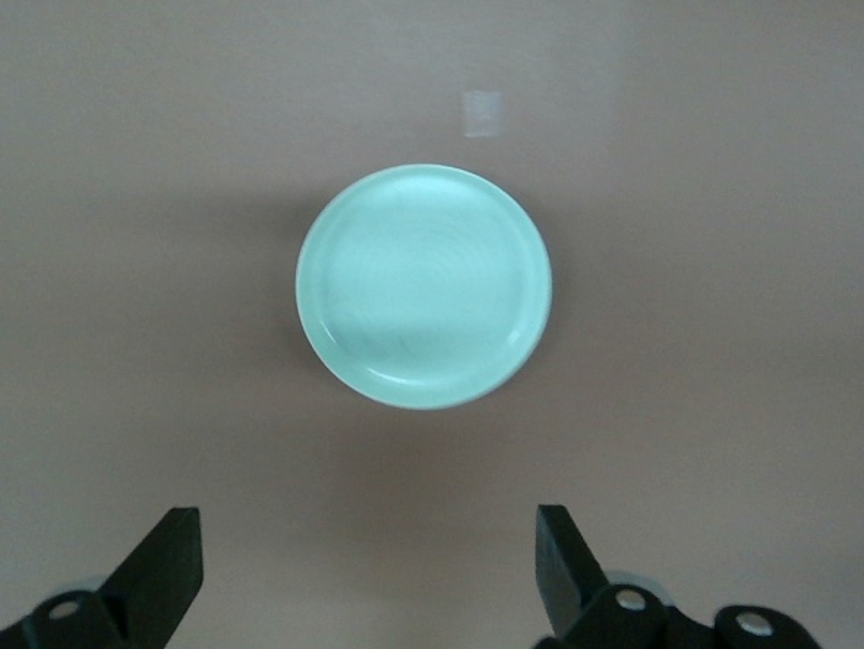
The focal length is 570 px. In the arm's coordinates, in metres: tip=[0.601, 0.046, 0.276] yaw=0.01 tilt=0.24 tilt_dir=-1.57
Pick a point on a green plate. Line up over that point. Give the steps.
Green plate: pixel (423, 276)
Spot straight below the gripper: (390, 267)
Error right in the image: about 0.025 m
Error up in the image: about -0.007 m
Image right, in the arm's axes = (cos(yaw), sin(yaw)) = (cos(0.01), sin(0.01)) = (1.000, 0.010)
Image up, in the arm's axes = (-sin(yaw), cos(yaw)) = (-0.010, 1.000)
Move = error right * image right + error up * image up = 0.025 * (1.000, 0.010) + (-0.007) * (-0.010, 1.000) = (0.025, -0.007) m
New position = tip + move = (0.601, 0.046) + (0.025, -0.007) = (0.626, 0.039) m
Length of the move = sqrt(0.025^2 + (-0.007)^2) = 0.026 m
Lined up before the move (within 0.02 m)? 0.026 >= 0.02, so no
